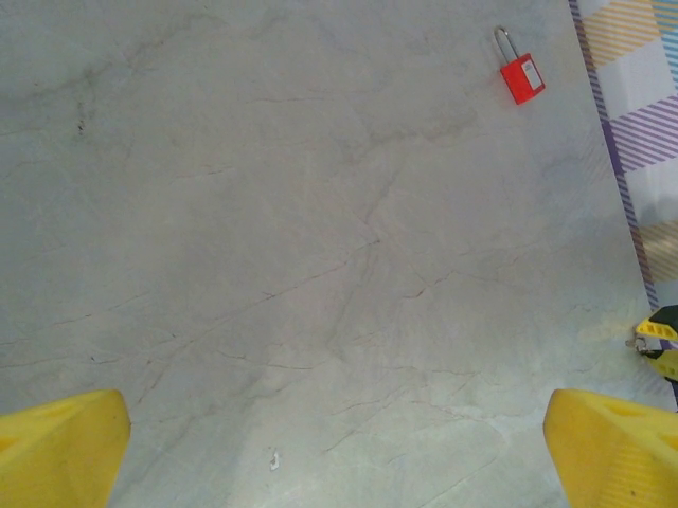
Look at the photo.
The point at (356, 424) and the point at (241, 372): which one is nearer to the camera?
The point at (241, 372) is the nearer one.
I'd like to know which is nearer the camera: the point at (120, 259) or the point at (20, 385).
The closer one is the point at (20, 385).
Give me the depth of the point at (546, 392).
The camera is 0.392 meters from the point at (546, 392).
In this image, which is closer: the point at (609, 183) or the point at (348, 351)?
That's the point at (348, 351).
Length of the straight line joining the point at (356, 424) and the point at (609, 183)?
About 0.529 meters apart.
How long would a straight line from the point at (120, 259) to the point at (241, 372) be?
Approximately 0.087 meters.
